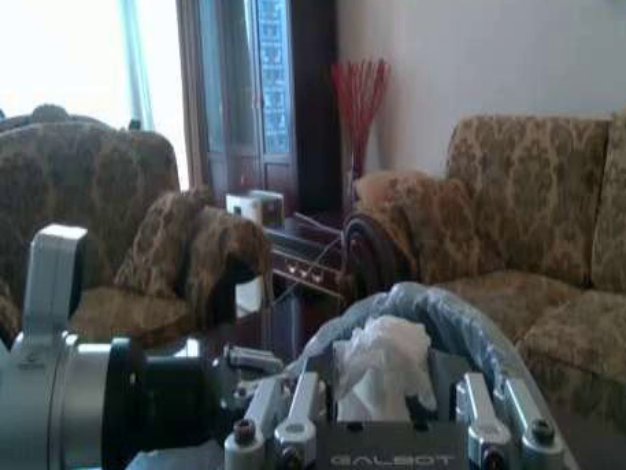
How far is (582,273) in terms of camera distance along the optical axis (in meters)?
1.68

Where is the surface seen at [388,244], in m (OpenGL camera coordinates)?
(0.312, -0.029, -1.821)

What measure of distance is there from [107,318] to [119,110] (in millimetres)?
2835

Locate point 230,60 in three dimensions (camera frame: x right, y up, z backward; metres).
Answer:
(-0.671, 1.078, -3.730)

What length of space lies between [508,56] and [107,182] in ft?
6.60

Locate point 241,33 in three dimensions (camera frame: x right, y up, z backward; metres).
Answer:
(-0.555, 1.191, -3.552)

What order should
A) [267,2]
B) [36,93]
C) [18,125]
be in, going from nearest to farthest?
[18,125]
[267,2]
[36,93]

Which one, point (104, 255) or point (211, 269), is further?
point (104, 255)

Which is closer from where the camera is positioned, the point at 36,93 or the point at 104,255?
the point at 104,255

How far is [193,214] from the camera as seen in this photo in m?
1.91

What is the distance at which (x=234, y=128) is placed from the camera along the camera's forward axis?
3765 mm

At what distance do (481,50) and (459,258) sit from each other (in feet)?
3.35

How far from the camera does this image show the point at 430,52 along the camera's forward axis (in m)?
2.59

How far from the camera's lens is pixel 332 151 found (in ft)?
10.68

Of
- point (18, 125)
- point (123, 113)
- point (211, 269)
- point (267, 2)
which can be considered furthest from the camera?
point (123, 113)

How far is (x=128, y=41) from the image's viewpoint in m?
4.02

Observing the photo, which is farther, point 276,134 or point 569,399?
point 276,134

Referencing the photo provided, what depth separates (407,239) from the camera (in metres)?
1.85

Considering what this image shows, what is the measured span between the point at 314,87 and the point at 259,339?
207.5 centimetres

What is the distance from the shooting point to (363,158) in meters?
2.93

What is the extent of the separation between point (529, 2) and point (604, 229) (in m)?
0.97

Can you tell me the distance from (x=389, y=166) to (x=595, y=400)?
6.365 feet

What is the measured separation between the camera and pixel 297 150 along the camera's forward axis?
3077 mm
